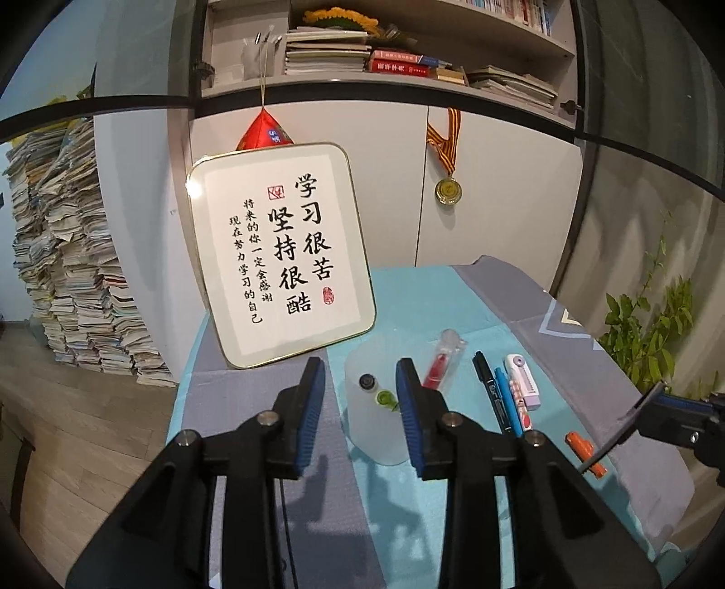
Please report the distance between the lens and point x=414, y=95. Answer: about 490 millimeters
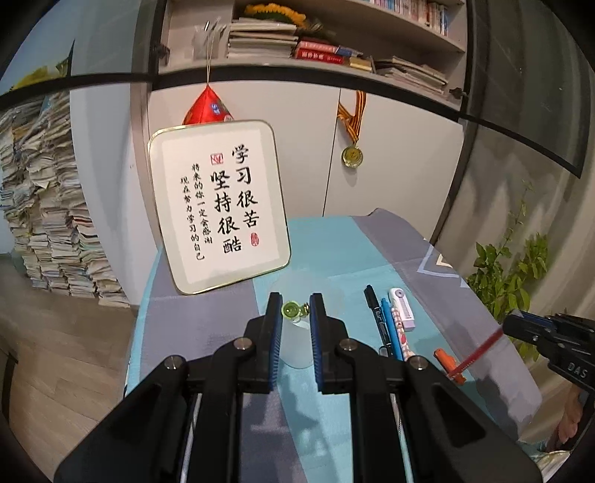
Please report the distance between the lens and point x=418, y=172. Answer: about 709 millimeters
